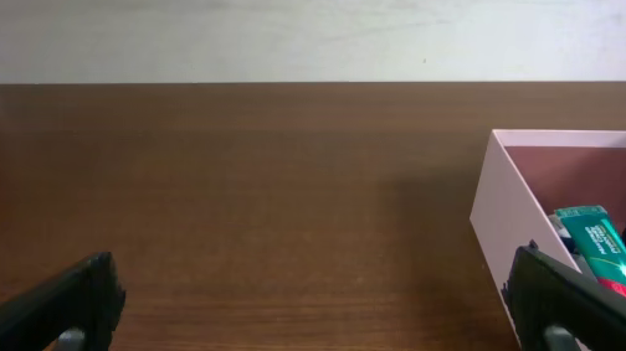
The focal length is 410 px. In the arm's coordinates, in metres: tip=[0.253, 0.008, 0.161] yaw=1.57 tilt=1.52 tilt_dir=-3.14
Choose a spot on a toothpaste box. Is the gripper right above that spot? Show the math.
Toothpaste box: at (601, 246)
Going straight down, the gripper lands: below the image
Offset right in the image: about 0.182 m
Offset up in the image: about 0.123 m
Image right, in the arm's axes = (cos(yaw), sin(yaw)) = (cos(1.57), sin(1.57)) = (0.001, 1.000)
Image up, in the arm's axes = (-sin(yaw), cos(yaw)) = (-1.000, 0.001)
Move = offset right * image right + offset up * image up = 0.182 * (0.001, 1.000) + 0.123 * (-1.000, 0.001) = (-0.123, 0.182) m
Goal = tip + move = (0.253, 0.008) + (-0.123, 0.182) = (0.130, 0.190) m
Length of the move = sqrt((-0.123)^2 + 0.182^2) = 0.220 m
Lined up (within 0.02 m)? 0.220 >= 0.02, so no
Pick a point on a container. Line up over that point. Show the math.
Container: at (503, 213)
Going straight down, the gripper lands: below the image
Offset right in the image: about 0.129 m
Offset up in the image: about 0.152 m
Image right, in the arm's axes = (cos(yaw), sin(yaw)) = (cos(1.57), sin(1.57)) = (0.001, 1.000)
Image up, in the arm's axes = (-sin(yaw), cos(yaw)) = (-1.000, 0.001)
Move = offset right * image right + offset up * image up = 0.129 * (0.001, 1.000) + 0.152 * (-1.000, 0.001) = (-0.152, 0.129) m
Goal = tip + move = (0.253, 0.008) + (-0.152, 0.129) = (0.101, 0.137) m
Length of the move = sqrt((-0.152)^2 + 0.129^2) = 0.199 m
Lined up to begin with (within 0.02 m)? 0.199 >= 0.02, so no
